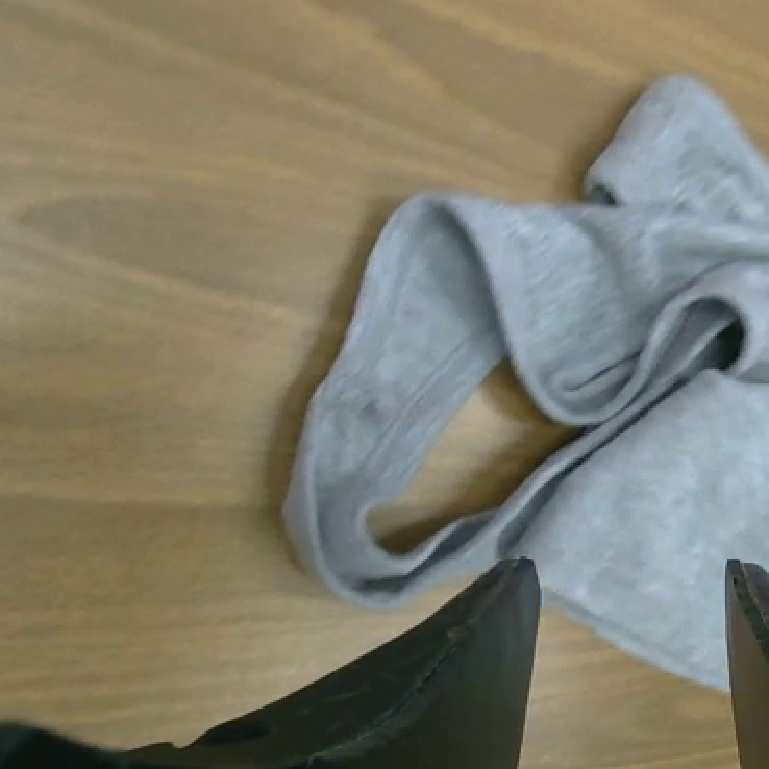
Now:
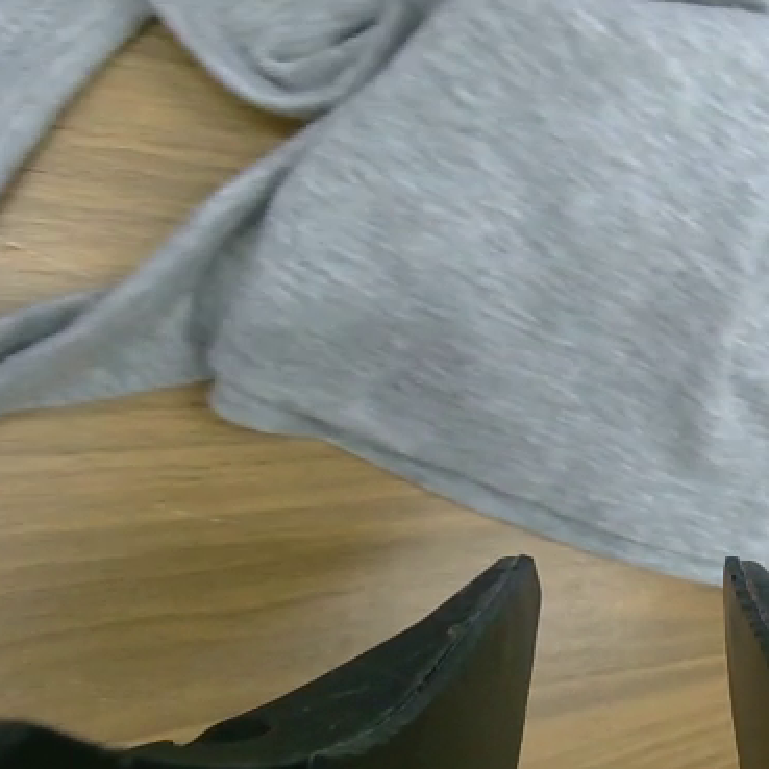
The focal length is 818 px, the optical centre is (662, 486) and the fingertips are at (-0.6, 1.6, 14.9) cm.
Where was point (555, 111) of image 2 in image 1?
[723, 436]
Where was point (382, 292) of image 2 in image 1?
[610, 527]
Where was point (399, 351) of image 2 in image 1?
[608, 557]
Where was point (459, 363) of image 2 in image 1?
[639, 565]
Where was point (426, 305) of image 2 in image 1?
[631, 534]
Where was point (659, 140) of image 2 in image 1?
out of view
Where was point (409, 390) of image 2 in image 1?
[608, 579]
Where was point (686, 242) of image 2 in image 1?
out of view
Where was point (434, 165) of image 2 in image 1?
[655, 463]
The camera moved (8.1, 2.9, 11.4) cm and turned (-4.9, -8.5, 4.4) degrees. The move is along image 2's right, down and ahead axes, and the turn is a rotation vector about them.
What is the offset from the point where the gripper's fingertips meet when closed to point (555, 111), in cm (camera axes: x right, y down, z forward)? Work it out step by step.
In image 1: (723, 436)
Lens distortion: small
With the camera's turn undone = (723, 436) rotated by (4.9, 8.5, -4.4) degrees = (841, 354)
Disparity in x = 841 - 555 = 286 px
Pixels from centre = 841 - 662 = 179 px
Depth = (focal length * move right - pixels from centre * move ahead) / disparity = (818 * 8.1 - 179 * 11.4) / 286 = (6625.8 - 2040.6) / 286 = 4585.2 / 286 = 16.0 cm
Right of the camera = (x - centre x) * depth / focal length = (555 - 662) * 16.0 / 818 = -2.1 cm
Down from the camera = (y - centre y) * depth / focal length = (111 - 486) * 16.0 / 818 = -7.3 cm
From the fingertips = (right, down, depth) - fingertips = (-2.1, -7.3, 16.0) - (-0.6, 1.6, 14.9) = (-1.5, -8.9, 1.1) cm
Would closing now pinch that exact spot? no
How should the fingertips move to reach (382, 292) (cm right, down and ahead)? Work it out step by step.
In image 1: (610, 527)
Lens distortion: small
With the camera's turn undone = (610, 527) rotated by (4.9, 8.5, -4.4) degrees = (732, 456)
Disparity in x = 732 - 382 = 350 px
Pixels from centre = 732 - 662 = 70 px
Depth = (focal length * move right - pixels from centre * move ahead) / disparity = (818 * 8.1 - 70 * 11.4) / 350 = (6625.8 - 798) / 350 = 5827.8 / 350 = 16.7 cm
Right of the camera = (x - centre x) * depth / focal length = (382 - 662) * 16.7 / 818 = -5.7 cm
Down from the camera = (y - centre y) * depth / focal length = (292 - 486) * 16.7 / 818 = -4.0 cm
From the fingertips = (right, down, depth) - fingertips = (-5.7, -4.0, 16.7) - (-0.6, 1.6, 14.9) = (-5.1, -5.6, 1.8) cm
Would closing now pinch that exact spot? no
